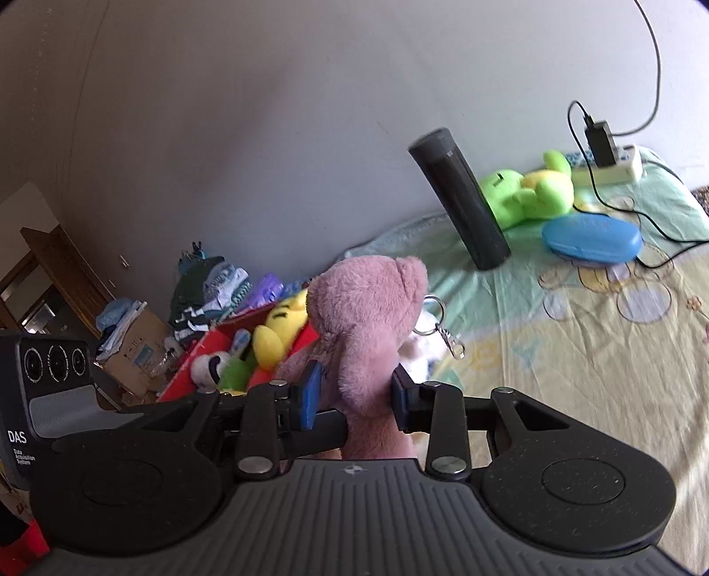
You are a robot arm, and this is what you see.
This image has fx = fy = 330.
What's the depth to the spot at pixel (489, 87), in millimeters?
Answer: Approx. 482 millimeters.
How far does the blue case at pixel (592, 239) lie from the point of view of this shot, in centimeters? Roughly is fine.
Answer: Approx. 31 centimeters.
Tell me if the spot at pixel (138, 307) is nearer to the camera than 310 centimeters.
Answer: Yes.
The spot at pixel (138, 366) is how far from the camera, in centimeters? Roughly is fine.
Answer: Approx. 117 centimeters.
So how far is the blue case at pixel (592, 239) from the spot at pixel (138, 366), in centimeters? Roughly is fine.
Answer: Approx. 152 centimeters.
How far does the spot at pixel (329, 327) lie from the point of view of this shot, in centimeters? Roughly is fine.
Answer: Approx. 14 centimeters.
